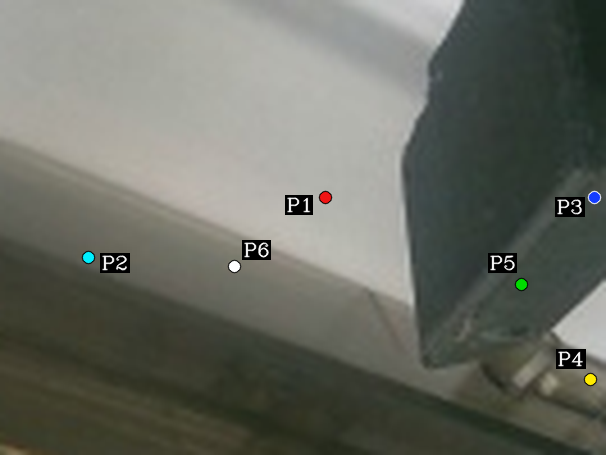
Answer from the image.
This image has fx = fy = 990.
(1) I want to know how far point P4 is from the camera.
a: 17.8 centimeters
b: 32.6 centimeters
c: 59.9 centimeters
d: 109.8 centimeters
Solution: a
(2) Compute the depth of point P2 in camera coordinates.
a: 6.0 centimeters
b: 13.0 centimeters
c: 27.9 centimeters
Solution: b
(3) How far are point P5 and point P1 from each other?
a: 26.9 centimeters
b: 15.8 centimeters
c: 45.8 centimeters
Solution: b
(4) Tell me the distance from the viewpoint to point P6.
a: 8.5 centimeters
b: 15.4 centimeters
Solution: b
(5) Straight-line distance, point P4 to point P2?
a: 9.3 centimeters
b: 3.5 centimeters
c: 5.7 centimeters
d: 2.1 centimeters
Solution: a
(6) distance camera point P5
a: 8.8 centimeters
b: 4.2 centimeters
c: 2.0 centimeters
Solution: a
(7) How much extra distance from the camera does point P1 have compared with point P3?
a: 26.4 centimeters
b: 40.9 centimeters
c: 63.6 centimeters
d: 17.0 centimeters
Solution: d
